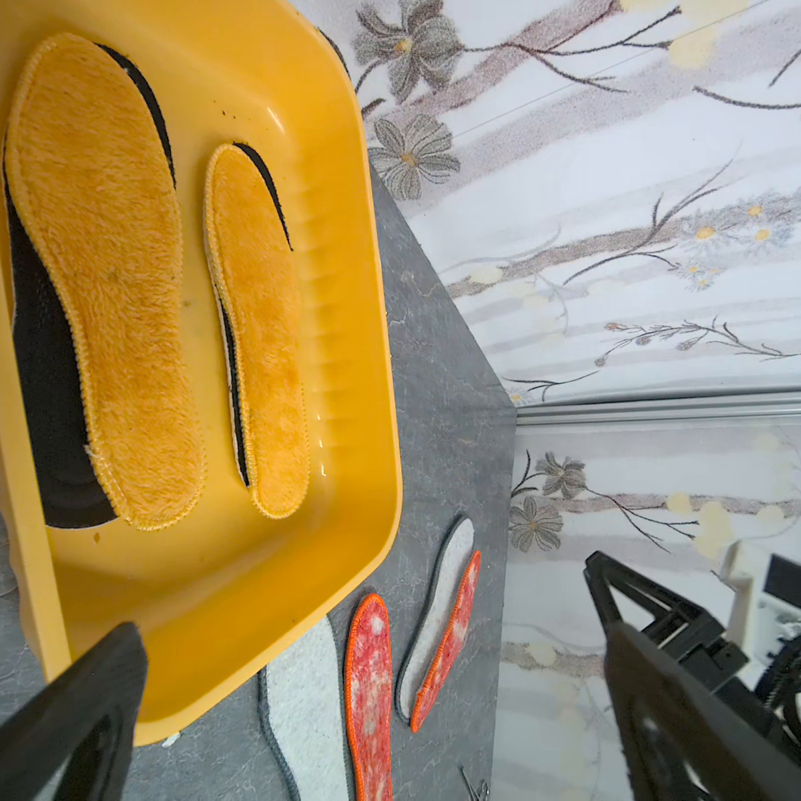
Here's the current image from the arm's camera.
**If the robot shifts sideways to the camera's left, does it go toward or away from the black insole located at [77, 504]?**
toward

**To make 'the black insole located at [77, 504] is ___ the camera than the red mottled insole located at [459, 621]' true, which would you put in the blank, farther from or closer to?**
closer to

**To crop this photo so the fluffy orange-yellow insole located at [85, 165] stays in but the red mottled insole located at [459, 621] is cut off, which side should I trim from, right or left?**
right

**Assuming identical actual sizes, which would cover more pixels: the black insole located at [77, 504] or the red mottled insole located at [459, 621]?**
the black insole

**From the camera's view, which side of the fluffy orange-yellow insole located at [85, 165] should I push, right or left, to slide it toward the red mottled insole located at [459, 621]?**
left

